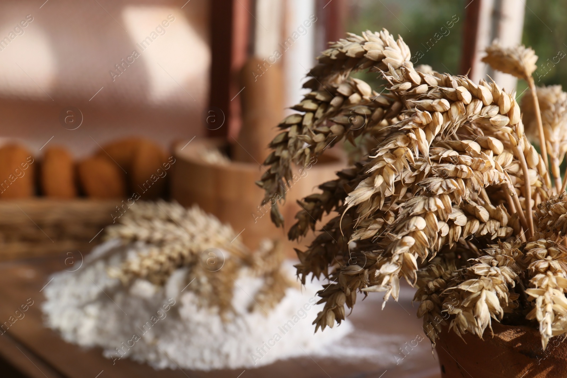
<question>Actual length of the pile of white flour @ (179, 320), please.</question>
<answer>roughly 0.221 m</answer>
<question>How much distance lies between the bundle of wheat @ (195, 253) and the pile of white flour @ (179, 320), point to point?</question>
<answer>roughly 0.054 m</answer>
